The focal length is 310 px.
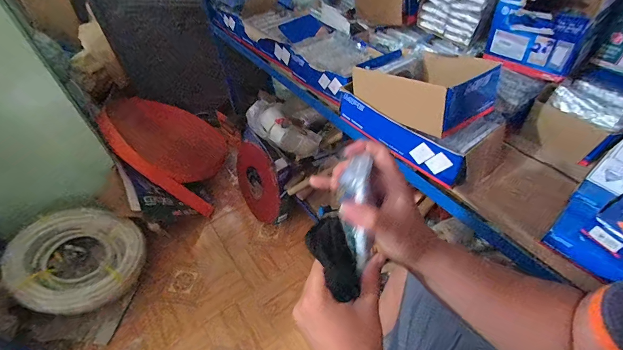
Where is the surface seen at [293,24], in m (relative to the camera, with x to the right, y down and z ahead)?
(-0.049, -0.408, 0.833)

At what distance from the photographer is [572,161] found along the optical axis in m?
0.580

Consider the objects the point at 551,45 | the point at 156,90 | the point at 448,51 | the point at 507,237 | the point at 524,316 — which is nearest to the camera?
the point at 524,316

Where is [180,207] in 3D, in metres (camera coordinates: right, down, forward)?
(-0.571, 0.142, 1.342)

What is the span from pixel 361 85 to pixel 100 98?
1.645 metres

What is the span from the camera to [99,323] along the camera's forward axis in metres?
1.137

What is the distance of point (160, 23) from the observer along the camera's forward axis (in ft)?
4.890

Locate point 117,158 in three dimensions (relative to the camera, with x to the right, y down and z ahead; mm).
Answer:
(-781, -66, 1242)

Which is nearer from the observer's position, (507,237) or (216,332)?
(507,237)

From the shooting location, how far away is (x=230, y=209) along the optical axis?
1.455m

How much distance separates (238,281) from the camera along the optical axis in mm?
1221

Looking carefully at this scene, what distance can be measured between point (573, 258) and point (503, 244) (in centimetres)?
8.8

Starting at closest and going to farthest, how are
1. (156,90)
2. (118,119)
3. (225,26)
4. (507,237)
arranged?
(507,237) → (225,26) → (118,119) → (156,90)

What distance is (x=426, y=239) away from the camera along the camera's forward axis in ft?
1.087

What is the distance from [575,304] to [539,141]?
1.157ft

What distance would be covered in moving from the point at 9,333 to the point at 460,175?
131.4cm

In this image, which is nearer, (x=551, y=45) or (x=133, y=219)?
(x=551, y=45)

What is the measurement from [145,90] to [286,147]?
112.1cm

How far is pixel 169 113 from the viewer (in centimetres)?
158.7

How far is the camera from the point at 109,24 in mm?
1510

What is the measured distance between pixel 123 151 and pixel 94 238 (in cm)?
36.8

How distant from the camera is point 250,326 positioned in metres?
1.096

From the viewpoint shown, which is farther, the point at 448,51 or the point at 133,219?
the point at 133,219
